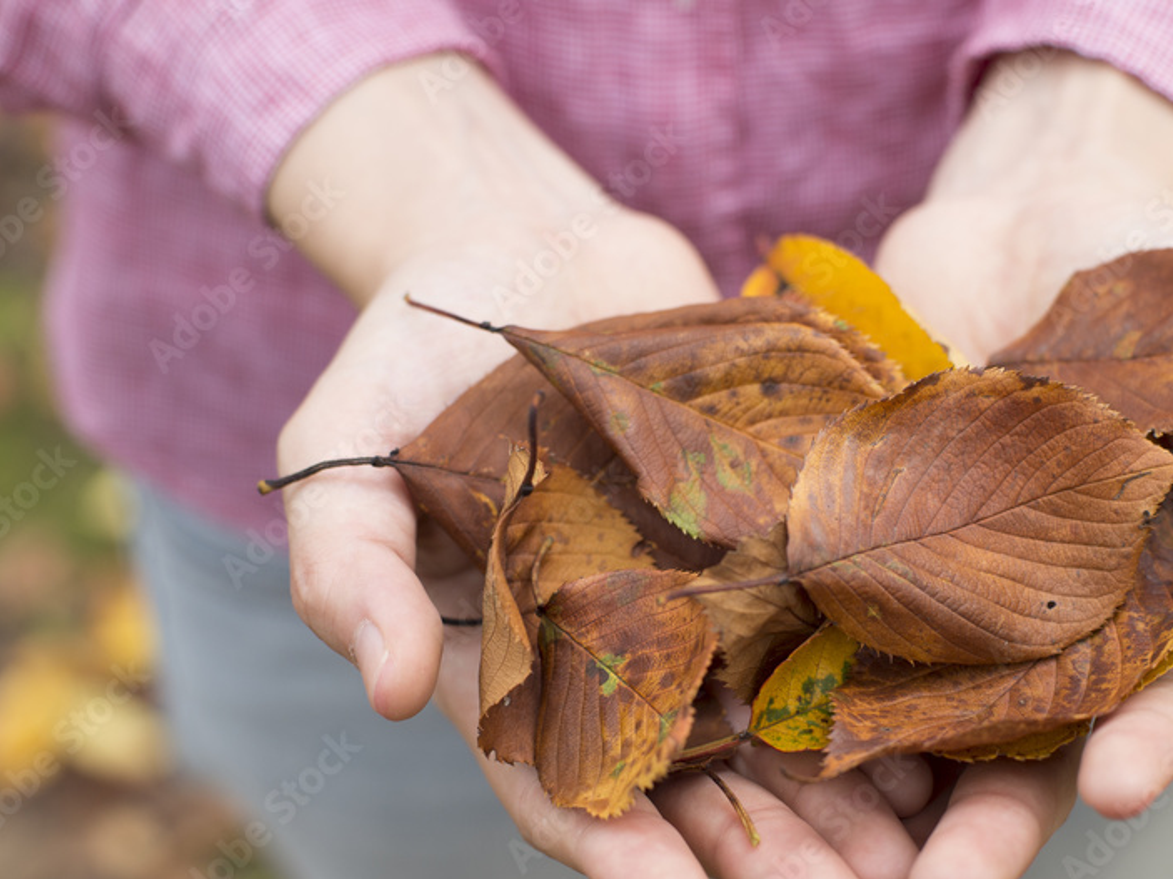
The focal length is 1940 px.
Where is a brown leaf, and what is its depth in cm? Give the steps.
Position in the image: (711, 402)
Endpoints: (501, 332), (881, 396)
Size in the image = √((881 − 501)² + (396 − 332)²) = 385 px
Real size ≈ 6.8 cm
Depth = focal length × real size ÷ size in the image = 1940 × 6.8 ÷ 385 = 34.3 cm
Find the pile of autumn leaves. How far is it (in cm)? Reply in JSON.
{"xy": [838, 517], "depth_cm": 32.6}
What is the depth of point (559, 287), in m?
0.374
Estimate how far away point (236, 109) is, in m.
0.362
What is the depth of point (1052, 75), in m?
0.382
